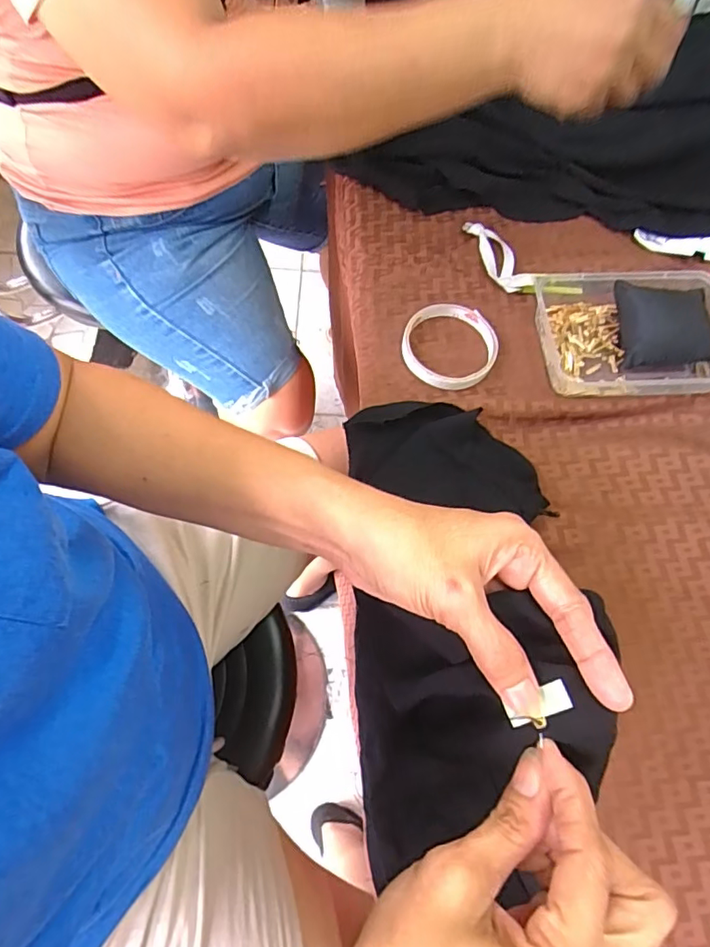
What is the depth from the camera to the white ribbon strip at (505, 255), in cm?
51.4
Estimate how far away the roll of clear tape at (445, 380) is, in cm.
47.0
